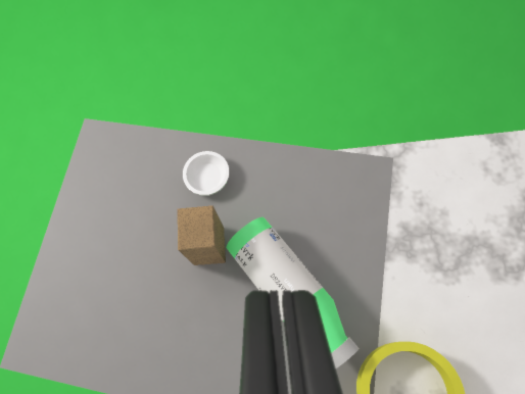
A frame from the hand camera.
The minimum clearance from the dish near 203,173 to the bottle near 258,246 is 6.2 cm.
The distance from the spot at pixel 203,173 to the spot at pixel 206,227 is 12.1 cm.
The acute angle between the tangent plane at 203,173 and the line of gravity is 90°.
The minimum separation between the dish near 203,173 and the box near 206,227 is 3.6 cm.
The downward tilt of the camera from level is 71°.
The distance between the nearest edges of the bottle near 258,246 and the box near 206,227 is 0.5 cm.
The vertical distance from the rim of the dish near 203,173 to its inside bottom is 1.3 cm.
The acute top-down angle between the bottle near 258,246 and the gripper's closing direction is 53°.
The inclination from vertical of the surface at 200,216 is 90°.
